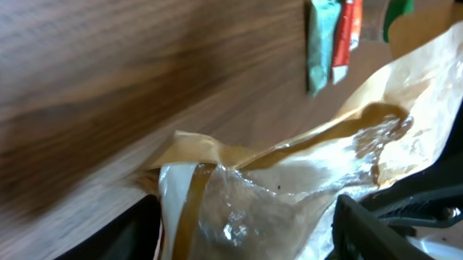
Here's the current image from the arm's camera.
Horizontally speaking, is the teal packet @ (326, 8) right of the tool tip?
yep
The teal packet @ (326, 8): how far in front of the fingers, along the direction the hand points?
The gripper's remaining advance to be level with the teal packet @ (326, 8) is 257 mm.
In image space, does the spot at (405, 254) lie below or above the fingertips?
The spot at (405, 254) appears below the fingertips in the frame.
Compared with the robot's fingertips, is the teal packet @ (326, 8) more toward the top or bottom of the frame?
The teal packet @ (326, 8) is nearer the top of the frame than the robot's fingertips.
